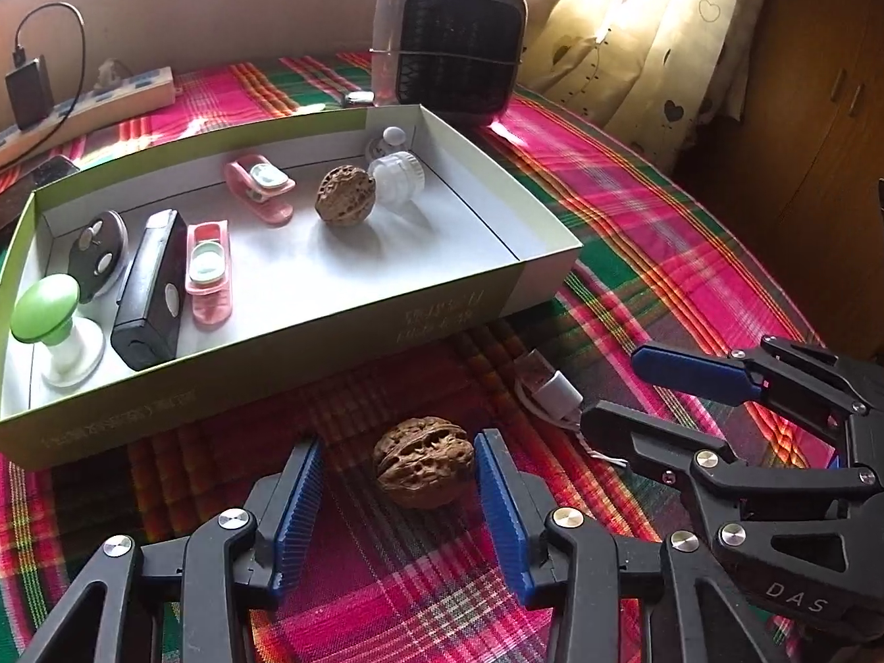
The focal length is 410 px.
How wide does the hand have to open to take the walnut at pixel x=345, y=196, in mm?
28 millimeters
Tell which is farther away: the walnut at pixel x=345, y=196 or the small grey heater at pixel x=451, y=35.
the small grey heater
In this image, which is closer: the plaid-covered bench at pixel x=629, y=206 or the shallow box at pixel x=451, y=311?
the shallow box
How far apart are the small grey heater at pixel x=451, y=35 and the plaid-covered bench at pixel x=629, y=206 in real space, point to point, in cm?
18.8 centimeters
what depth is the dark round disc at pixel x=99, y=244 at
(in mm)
141 millimeters
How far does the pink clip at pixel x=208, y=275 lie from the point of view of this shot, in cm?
13.5 centimeters
